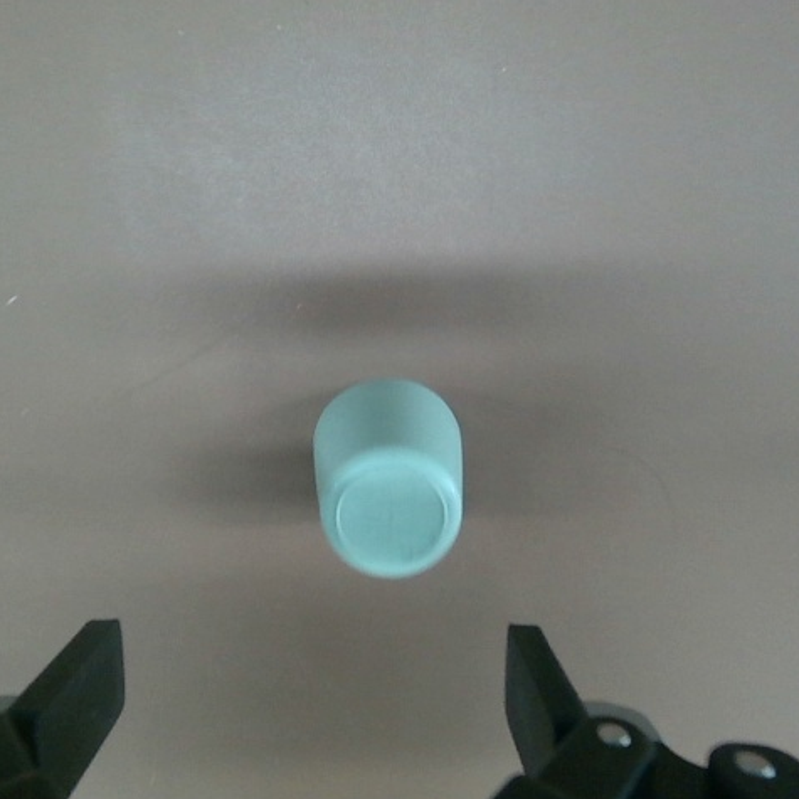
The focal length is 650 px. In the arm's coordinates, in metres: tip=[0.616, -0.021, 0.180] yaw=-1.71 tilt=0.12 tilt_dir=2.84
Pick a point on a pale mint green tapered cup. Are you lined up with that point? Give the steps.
Pale mint green tapered cup: pixel (387, 434)
Where the gripper would land: (338, 500)
Error right in the image: about 0.019 m
Error up in the image: about 0.021 m
Image right, in the arm's axes = (cos(yaw), sin(yaw)) = (cos(-1.71), sin(-1.71)) = (-0.139, -0.990)
Image up, in the arm's axes = (-sin(yaw), cos(yaw)) = (0.990, -0.139)
Move = error right * image right + error up * image up = 0.019 * (-0.139, -0.990) + 0.021 * (0.990, -0.139) = (0.018, -0.022) m
Goal = tip + move = (0.616, -0.021) + (0.018, -0.022) = (0.634, -0.043) m
Length of the move = sqrt(0.018^2 + (-0.022)^2) = 0.028 m
Lined up (within 0.02 m)? 0.028 >= 0.02, so no
